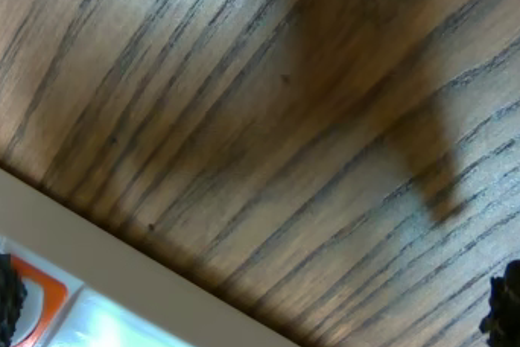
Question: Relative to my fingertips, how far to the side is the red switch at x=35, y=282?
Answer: left: 4.5cm

